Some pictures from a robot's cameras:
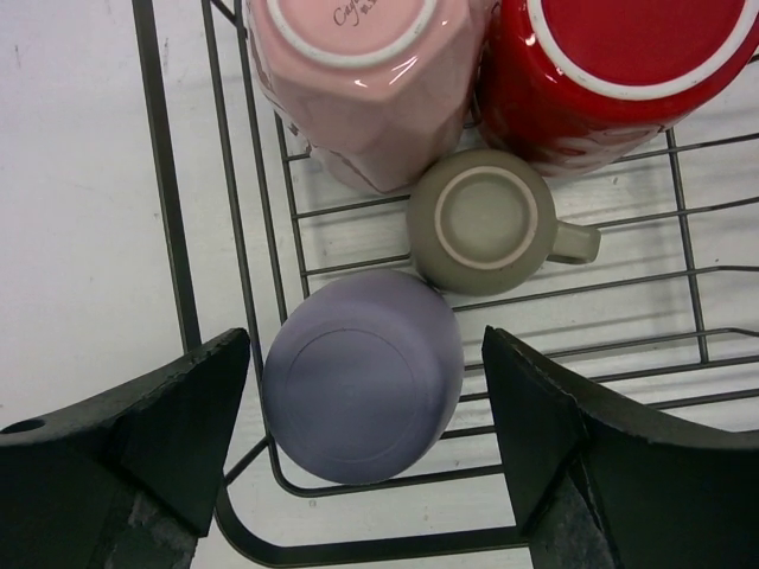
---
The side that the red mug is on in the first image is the right.
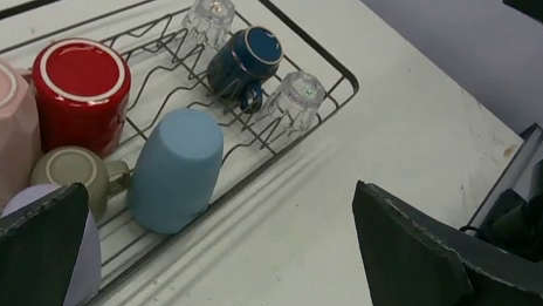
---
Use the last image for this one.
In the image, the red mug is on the left.
